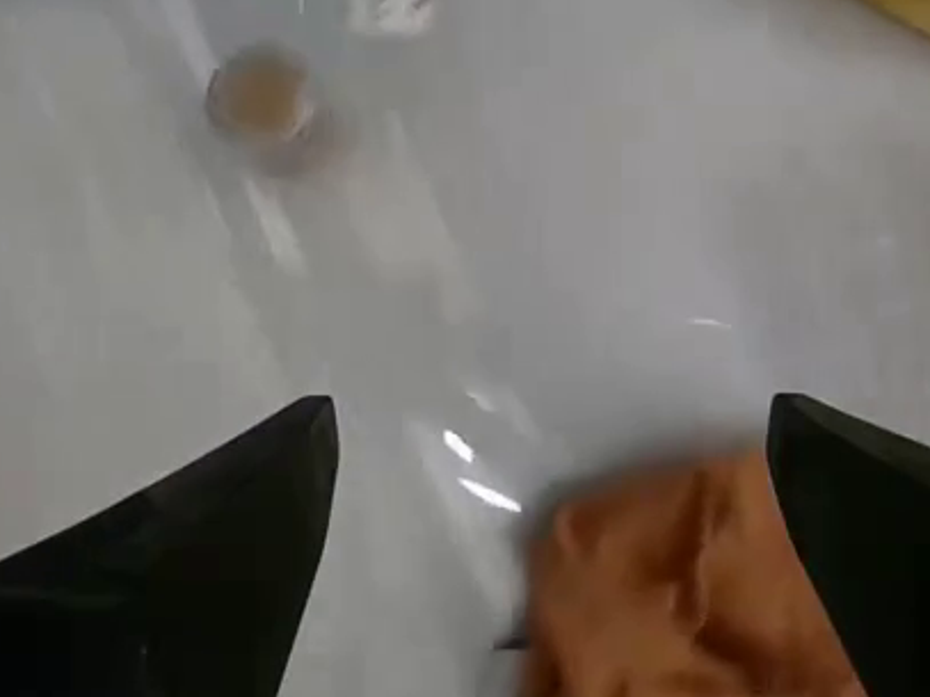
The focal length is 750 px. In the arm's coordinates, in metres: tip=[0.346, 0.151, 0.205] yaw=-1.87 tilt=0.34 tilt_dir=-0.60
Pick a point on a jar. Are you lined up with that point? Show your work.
Jar: at (259, 97)
Going straight down, the gripper lands at: (455, 324)
Error right in the image ≈ -0.083 m
Error up in the image ≈ 0.095 m
Image right, in the arm's axes = (cos(yaw), sin(yaw)) = (cos(-1.87), sin(-1.87)) = (-0.295, -0.956)
Image up, in the arm's axes = (-sin(yaw), cos(yaw)) = (0.956, -0.295)
Move = error right × image right + error up × image up = -0.083 × (-0.295, -0.956) + 0.095 × (0.956, -0.295) = (0.115, 0.051) m
New position = tip + move = (0.346, 0.151) + (0.115, 0.051) = (0.461, 0.202) m
Length of the move = √(0.115² + 0.051²) = 0.126 m
Lined up (within 0.02 m)? 0.126 ≥ 0.02, so no
